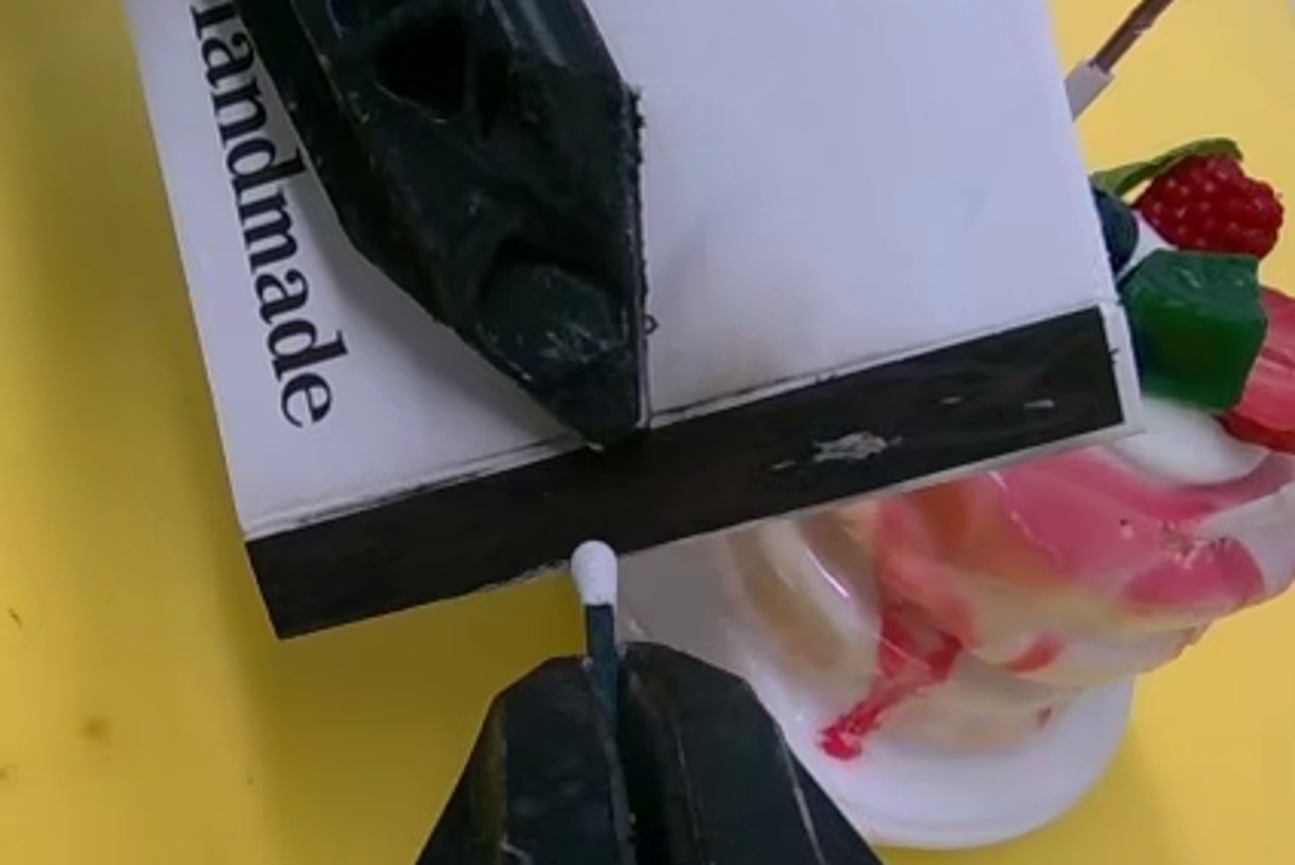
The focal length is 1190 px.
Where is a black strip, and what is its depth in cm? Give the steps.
Position in the image: (722, 475)
Edges: (263, 595), (1108, 365)
Size in pixels = sqrt((1108 - 263)^2 + (595 - 365)^2) = 876 px
True size: about 8.3 cm
Distance from the camera = focal length * true size / size in pixels = 1190 * 8.3 / 876 = 11.3 cm
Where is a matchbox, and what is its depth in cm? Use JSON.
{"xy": [844, 172], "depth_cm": 10.8}
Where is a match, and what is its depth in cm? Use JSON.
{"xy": [597, 603], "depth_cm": 10.8}
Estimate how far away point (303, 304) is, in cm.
11.9
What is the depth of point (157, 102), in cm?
12.5
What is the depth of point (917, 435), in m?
0.107
